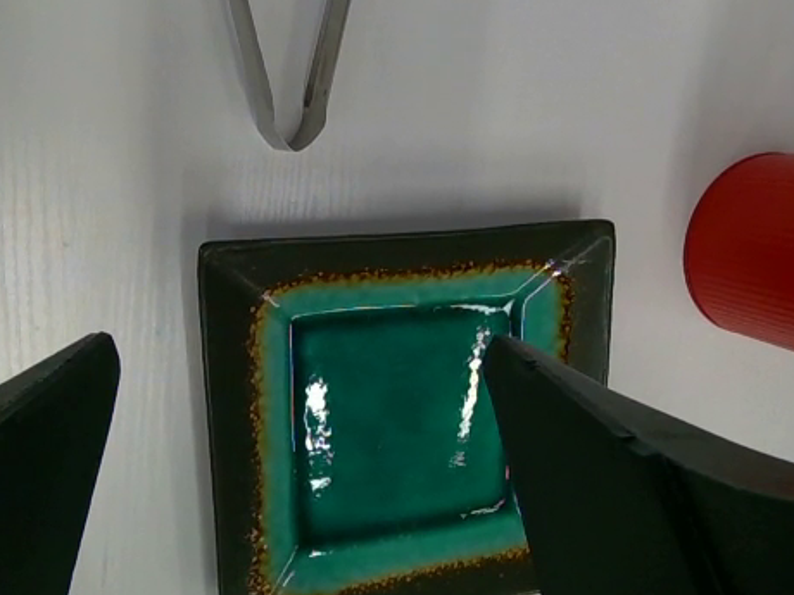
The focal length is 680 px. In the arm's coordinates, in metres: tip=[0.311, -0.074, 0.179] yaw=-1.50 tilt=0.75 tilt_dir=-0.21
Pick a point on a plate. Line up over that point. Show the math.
Plate: at (365, 501)
Going straight down, the gripper lands at: (226, 259)
Offset right in the image ~ 0.071 m
Offset up in the image ~ -0.129 m
Image right, in the arm's axes = (cos(yaw), sin(yaw)) = (cos(-1.50), sin(-1.50)) = (0.071, -0.997)
Image up, in the arm's axes = (-sin(yaw), cos(yaw)) = (0.997, 0.071)
Move = offset right * image right + offset up * image up = 0.071 * (0.071, -0.997) + (-0.129) * (0.997, 0.071) = (-0.124, -0.080) m
Goal = tip + move = (0.311, -0.074) + (-0.124, -0.080) = (0.187, -0.154) m
Length of the move = sqrt((-0.124)**2 + (-0.080)**2) = 0.148 m
Lined up already (within 0.02 m)? 0.148 >= 0.02, so no
